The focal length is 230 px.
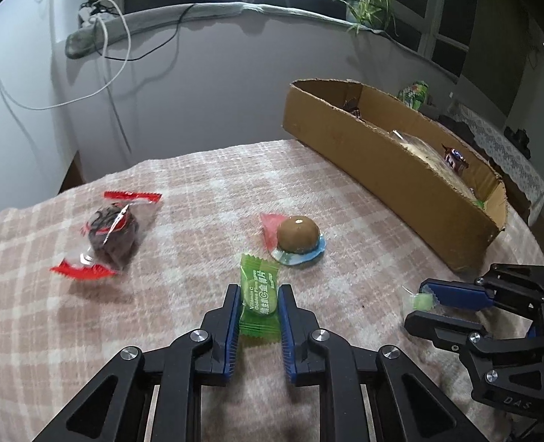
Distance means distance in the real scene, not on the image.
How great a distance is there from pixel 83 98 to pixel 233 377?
0.628 metres

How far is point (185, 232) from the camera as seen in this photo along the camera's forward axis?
151 millimetres

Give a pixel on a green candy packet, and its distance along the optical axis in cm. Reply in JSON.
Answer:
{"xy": [259, 278], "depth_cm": 12.3}

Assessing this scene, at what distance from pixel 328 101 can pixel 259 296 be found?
0.916 feet

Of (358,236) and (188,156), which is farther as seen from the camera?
(188,156)

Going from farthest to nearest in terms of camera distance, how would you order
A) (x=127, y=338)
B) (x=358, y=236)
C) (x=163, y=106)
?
(x=163, y=106)
(x=358, y=236)
(x=127, y=338)

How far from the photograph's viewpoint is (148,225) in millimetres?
149

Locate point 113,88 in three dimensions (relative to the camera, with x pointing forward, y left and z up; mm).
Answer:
(385, 368, 321)

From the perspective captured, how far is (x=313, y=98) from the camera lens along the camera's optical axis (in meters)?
0.195

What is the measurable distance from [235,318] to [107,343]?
82mm

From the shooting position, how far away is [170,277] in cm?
12.7

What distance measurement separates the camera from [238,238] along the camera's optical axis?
0.502ft

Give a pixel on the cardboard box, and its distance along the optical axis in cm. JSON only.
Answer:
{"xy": [395, 166], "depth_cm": 16.3}

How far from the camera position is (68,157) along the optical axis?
1.234 ft

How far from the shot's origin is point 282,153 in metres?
0.231

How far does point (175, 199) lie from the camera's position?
0.553ft

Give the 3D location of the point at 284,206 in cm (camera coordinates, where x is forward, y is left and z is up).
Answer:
(17.8, -0.9, 1.1)

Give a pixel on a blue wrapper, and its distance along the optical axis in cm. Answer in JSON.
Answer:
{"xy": [297, 233], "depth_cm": 14.4}

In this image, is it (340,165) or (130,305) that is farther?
(340,165)

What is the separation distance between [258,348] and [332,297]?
54 millimetres
